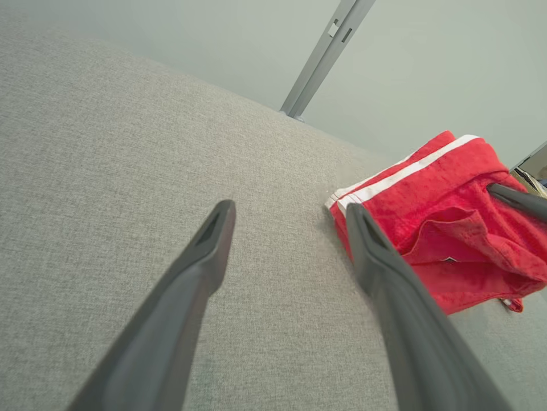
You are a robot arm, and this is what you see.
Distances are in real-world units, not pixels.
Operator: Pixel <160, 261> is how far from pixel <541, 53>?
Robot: I'd say 105.6 centimeters.
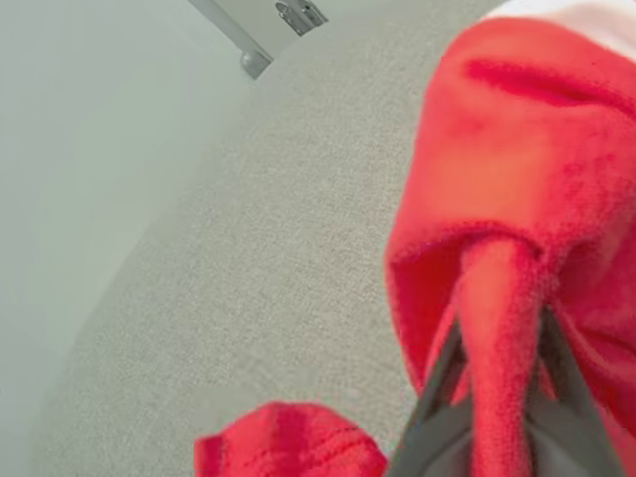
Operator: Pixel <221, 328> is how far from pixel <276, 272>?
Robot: I'd say 4.8 centimeters.
